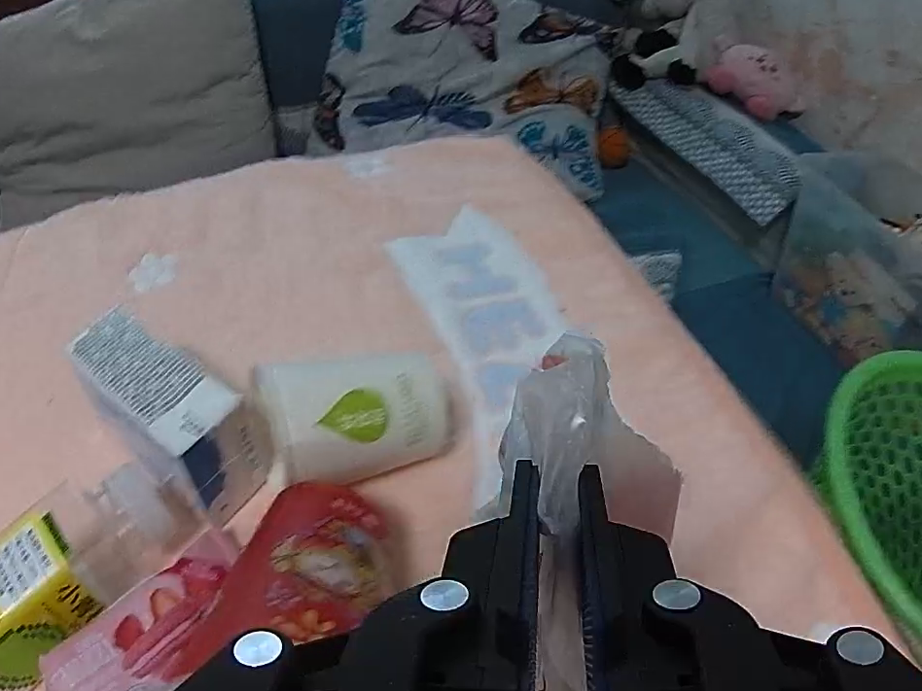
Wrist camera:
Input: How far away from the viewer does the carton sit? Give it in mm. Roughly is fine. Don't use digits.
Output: two hundred twenty-seven millimetres
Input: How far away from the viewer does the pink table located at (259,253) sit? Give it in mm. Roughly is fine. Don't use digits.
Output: four hundred one millimetres
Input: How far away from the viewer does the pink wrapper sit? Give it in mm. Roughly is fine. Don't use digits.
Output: one hundred sixty-eight millimetres
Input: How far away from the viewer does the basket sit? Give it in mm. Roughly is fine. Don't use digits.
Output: four hundred seventy millimetres
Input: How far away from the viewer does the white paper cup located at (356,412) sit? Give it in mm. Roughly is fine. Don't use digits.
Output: two hundred forty-eight millimetres
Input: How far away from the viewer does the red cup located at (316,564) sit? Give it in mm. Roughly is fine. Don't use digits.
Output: one hundred eighty-six millimetres
